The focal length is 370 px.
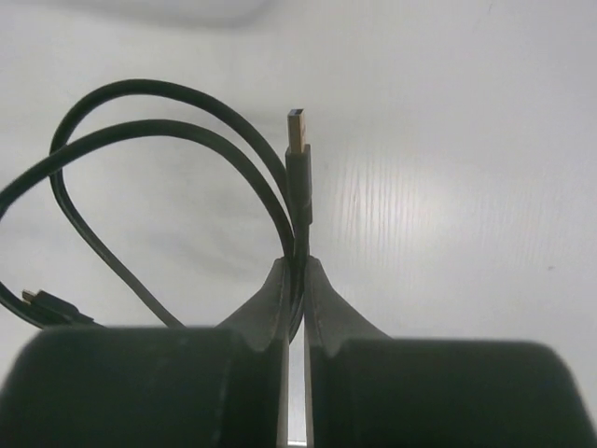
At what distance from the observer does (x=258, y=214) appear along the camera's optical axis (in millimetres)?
319

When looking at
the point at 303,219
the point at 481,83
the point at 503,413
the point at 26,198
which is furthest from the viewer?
the point at 26,198

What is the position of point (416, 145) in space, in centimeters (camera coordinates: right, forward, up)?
(9.9, 30.8, 7.1)

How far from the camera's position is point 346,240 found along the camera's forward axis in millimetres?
319

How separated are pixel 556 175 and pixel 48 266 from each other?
0.459 metres

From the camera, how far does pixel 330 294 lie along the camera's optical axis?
0.340 feet

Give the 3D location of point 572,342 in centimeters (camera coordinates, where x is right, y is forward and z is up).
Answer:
(24.3, 32.1, -10.1)

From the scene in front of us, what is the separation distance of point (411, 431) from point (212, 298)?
12.47 inches

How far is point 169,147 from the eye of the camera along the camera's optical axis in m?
0.317

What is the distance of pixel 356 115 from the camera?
0.307m

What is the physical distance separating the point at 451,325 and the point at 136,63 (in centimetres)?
35.9

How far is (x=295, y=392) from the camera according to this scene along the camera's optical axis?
0.337 metres

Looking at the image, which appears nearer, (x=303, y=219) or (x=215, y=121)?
(x=303, y=219)

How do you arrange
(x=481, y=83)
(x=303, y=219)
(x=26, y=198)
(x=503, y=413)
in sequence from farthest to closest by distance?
(x=26, y=198), (x=481, y=83), (x=303, y=219), (x=503, y=413)

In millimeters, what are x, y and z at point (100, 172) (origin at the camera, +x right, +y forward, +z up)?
(-178, 322, 50)

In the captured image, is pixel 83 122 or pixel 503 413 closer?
pixel 503 413

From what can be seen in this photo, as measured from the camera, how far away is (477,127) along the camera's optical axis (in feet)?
0.999

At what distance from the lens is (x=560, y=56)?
11.67 inches

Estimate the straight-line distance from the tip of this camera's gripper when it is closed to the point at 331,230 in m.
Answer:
0.172

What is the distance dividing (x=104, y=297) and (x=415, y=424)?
0.362m

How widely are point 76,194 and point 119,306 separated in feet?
0.356

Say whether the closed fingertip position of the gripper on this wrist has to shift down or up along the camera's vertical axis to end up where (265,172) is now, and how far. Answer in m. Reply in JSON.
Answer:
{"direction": "up", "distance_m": 0.067}

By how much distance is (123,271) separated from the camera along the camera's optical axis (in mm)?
330

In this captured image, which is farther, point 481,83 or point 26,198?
point 26,198

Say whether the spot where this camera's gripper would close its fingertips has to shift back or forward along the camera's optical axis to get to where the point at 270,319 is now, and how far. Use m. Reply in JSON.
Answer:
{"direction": "back", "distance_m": 0.064}

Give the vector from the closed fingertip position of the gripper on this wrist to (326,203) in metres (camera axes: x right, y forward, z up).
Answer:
(0.024, 0.167, 0.039)

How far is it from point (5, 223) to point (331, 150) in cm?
30.5
